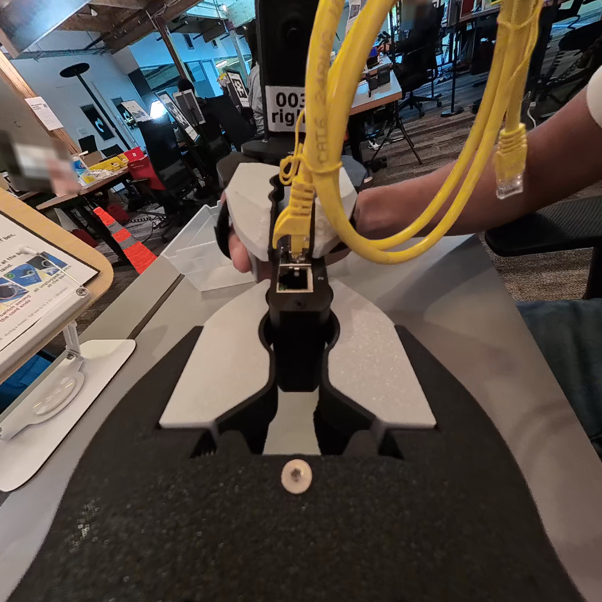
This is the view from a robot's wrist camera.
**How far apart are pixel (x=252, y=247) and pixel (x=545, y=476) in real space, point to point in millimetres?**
253

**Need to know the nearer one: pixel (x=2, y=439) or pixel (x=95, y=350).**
pixel (x=2, y=439)

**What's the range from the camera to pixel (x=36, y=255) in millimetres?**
343

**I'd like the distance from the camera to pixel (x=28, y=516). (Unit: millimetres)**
276

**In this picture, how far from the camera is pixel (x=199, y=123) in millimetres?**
2825

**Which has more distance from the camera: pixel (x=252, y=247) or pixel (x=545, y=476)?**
pixel (x=545, y=476)

